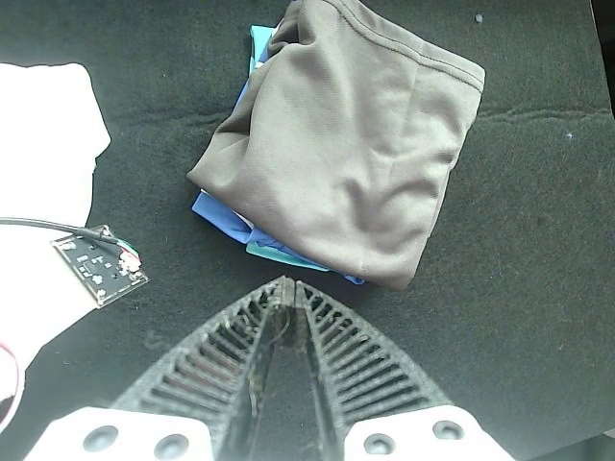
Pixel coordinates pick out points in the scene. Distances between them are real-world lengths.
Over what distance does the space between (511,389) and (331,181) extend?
25.2 cm

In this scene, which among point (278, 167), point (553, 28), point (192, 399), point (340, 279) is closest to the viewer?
point (192, 399)

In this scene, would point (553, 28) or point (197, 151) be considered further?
point (553, 28)

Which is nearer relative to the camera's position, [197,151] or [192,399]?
[192,399]

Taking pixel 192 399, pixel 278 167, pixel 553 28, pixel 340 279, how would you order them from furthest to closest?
pixel 553 28 > pixel 340 279 > pixel 278 167 > pixel 192 399

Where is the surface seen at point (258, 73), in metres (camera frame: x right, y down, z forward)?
(-0.031, -0.103, 0.297)

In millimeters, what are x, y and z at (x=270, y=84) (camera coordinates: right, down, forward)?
(-21, -93, 288)

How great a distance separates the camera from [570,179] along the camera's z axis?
0.428 metres

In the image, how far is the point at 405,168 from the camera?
297 mm

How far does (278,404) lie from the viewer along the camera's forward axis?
12.26 inches

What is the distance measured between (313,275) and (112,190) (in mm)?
156

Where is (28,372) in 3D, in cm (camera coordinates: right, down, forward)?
(-17.0, 9.1, 27.1)

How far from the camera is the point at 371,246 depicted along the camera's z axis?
0.296 meters

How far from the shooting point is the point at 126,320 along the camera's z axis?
29.0cm

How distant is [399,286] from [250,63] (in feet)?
0.661

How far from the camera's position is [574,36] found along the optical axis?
452mm

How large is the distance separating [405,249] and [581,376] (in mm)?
253

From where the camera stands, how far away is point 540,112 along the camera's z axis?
1.400 feet

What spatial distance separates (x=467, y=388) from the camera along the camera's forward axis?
36.7 centimetres

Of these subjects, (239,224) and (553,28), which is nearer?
(239,224)

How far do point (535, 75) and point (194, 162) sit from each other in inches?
13.49

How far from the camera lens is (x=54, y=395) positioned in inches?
10.73

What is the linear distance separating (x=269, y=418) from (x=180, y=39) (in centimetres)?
28.2
